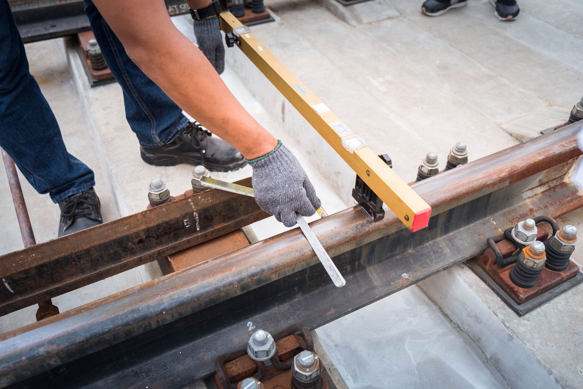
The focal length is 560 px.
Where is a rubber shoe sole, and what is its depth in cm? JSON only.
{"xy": [178, 161], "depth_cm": 151.4}
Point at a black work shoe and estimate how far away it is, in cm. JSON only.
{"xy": [196, 151], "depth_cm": 147.9}
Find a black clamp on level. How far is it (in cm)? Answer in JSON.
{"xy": [370, 195], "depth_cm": 99.4}
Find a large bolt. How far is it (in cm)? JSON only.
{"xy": [561, 248], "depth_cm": 103.7}
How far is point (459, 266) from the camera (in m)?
1.119
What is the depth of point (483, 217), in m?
1.155
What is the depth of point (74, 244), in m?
1.000
